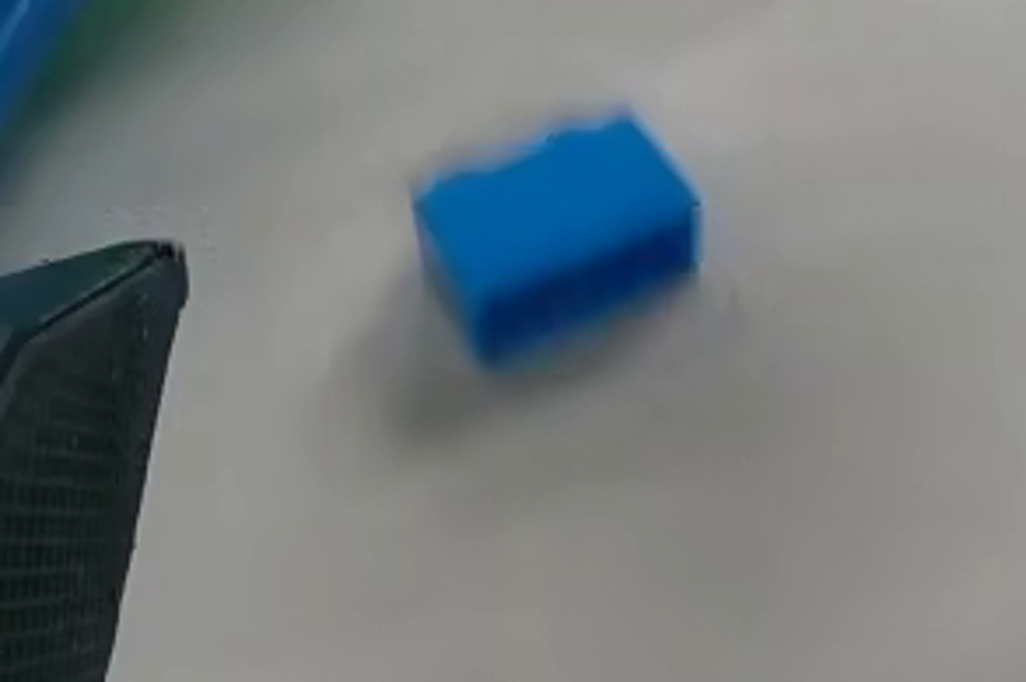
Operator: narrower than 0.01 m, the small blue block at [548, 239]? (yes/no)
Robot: no
